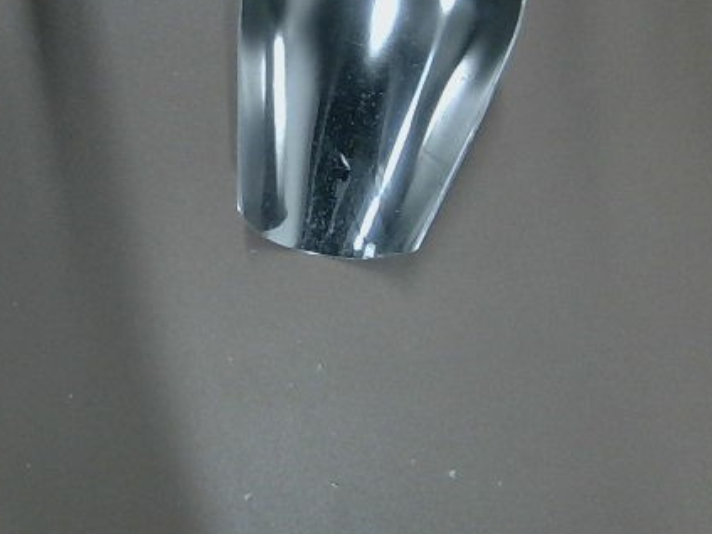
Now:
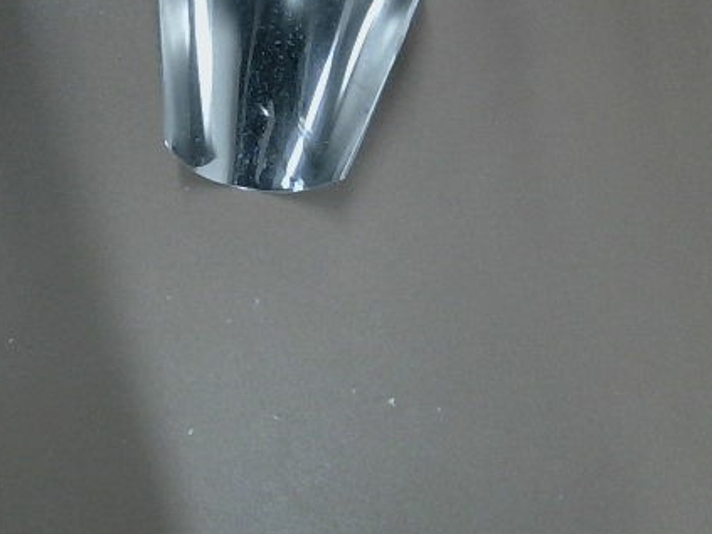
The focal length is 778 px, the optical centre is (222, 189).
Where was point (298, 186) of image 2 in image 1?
[369, 251]
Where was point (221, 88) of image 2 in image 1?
[294, 151]
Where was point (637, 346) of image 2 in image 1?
[705, 427]
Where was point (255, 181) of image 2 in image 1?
[323, 244]
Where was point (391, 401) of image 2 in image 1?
[451, 473]
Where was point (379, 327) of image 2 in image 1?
[442, 398]
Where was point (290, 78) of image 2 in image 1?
[361, 145]
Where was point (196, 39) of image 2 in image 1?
[272, 103]
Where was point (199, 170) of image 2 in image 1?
[267, 234]
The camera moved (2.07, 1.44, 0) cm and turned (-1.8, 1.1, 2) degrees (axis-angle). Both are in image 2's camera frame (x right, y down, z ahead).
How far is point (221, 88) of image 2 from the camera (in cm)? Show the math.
In image 1: (294, 151)
Lens distortion: small
With the camera's turn undone = (294, 151) rotated by (1.8, -1.1, -2) degrees = (277, 124)
Disparity in x = 277 − 221 = 56 px
Pixels from centre = 277 − 222 = 55 px
Depth = (focal length × move right − pixels from centre × move ahead) / disparity = (778 × 2.07 − 55 × 0) / 56 = (1610.46 − 0) / 56 = 1610.46 / 56 = 28.8 cm
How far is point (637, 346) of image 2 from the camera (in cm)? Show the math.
In image 1: (705, 427)
Lens distortion: small
With the camera's turn undone = (705, 427) rotated by (1.8, -1.1, -2) degrees = (688, 382)
Disparity in x = 688 − 637 = 51 px
Pixels from centre = 688 − 222 = 466 px
Depth = (focal length × move right − pixels from centre × move ahead) / disparity = (778 × 2.07 − 466 × 0) / 51 = (1610.46 − 0) / 51 = 1610.46 / 51 = 31.6 cm
